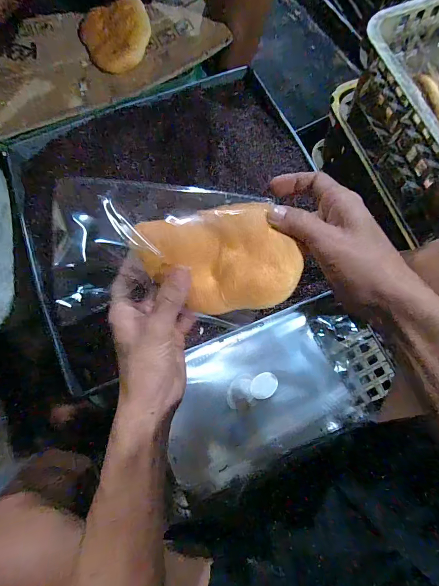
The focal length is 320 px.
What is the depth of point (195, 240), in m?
0.251
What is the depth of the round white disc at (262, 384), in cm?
42.8
